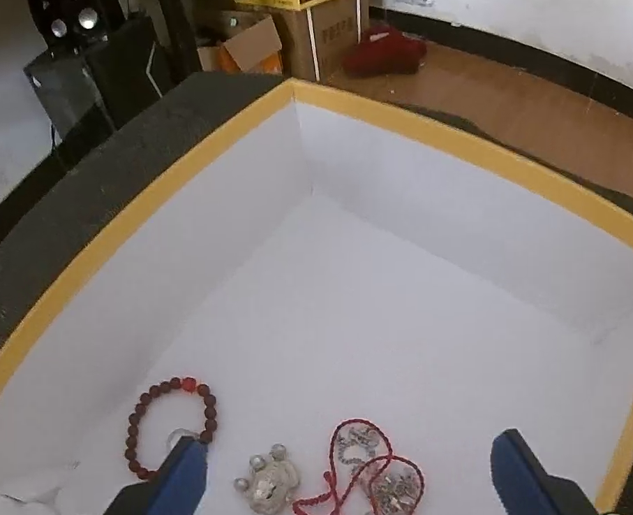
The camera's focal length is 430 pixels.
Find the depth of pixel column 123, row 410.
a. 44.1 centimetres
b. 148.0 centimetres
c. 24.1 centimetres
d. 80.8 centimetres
c
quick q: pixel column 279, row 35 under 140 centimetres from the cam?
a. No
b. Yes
b
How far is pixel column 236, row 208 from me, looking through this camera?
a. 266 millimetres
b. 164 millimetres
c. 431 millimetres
a
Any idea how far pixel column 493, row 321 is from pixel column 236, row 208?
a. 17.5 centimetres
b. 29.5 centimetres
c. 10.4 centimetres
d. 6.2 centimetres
a
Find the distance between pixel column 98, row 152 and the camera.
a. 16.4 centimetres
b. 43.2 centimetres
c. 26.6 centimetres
b
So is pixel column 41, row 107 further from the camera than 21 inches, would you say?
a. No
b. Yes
b
